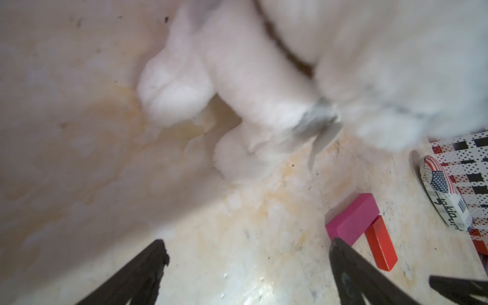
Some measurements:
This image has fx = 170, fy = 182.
[request] Does the pink block seen at column 351, row 223 sit on the left-hand side of the gripper in this picture? (yes/no)
[reply] no
[request] Is the red block seen at column 385, row 256 on the gripper's right or left side?
[reply] right
[request] If the end effector travels 200 mm straight along where it's pointed, does it stop short of the red block seen at column 385, row 256? (yes/no)
[reply] no
